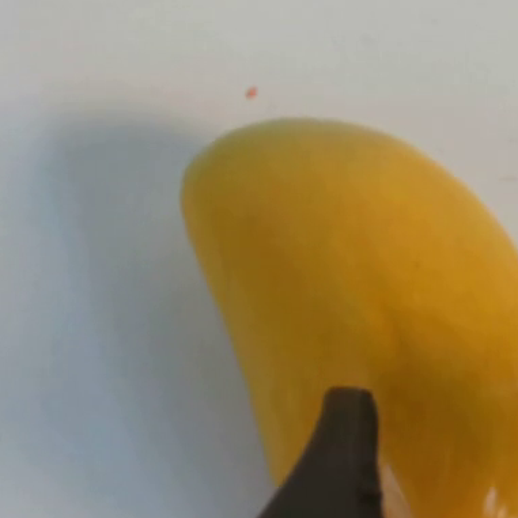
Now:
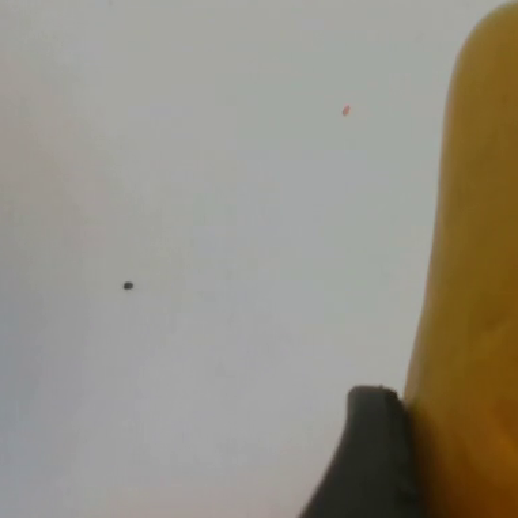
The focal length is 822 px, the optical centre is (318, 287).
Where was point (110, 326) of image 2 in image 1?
out of view
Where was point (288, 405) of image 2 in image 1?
[44, 488]
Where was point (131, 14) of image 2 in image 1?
out of view
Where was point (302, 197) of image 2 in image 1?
[159, 184]
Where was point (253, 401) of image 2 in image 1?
out of view
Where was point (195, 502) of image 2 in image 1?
out of view
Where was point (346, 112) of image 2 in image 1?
[251, 93]
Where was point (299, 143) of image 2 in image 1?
[176, 111]
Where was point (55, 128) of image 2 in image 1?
out of view
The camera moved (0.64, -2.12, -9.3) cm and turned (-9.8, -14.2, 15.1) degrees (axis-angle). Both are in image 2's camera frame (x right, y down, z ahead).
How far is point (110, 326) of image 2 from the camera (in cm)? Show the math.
Match in image 1: out of view, so can't triangulate
Estimated depth ≈ 27.8 cm
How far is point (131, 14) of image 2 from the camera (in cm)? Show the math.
Match in image 1: out of view, so can't triangulate
Estimated depth ≈ 28.3 cm
